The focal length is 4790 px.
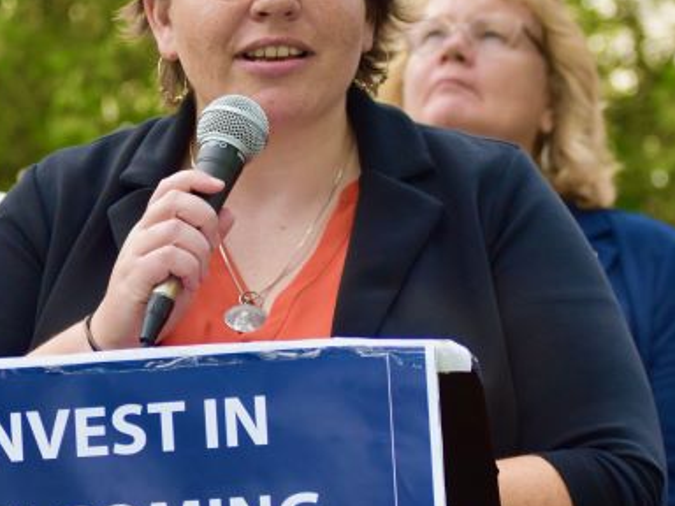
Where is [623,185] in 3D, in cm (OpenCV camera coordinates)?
(210, -50, 3531)

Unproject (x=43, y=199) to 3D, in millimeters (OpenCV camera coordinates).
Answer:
(-388, -71, 6308)

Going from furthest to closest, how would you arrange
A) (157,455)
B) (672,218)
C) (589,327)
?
(672,218), (589,327), (157,455)

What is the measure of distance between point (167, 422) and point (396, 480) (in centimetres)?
24

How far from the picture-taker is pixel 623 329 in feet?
19.7

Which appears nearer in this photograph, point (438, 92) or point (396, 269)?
point (396, 269)

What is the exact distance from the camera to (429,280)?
593 cm

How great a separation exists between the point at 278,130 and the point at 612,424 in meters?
0.70

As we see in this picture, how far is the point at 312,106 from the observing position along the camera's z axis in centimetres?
616

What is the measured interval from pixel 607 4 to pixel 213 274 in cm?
3043

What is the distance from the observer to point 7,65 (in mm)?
32774

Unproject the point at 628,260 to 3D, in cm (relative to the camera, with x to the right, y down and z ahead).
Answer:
(61, 2, 1001)

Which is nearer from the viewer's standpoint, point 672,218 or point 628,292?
point 628,292

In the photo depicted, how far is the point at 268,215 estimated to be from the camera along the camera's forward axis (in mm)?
6241

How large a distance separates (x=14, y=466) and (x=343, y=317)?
95 cm

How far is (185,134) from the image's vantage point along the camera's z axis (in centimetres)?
636

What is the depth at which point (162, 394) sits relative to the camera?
4.92 metres

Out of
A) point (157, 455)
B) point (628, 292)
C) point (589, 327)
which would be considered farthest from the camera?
point (628, 292)

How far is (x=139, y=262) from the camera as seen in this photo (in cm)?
533

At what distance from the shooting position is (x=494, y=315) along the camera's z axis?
5.88 metres

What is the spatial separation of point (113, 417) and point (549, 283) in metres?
1.14

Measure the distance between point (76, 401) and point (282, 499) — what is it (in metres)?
0.24
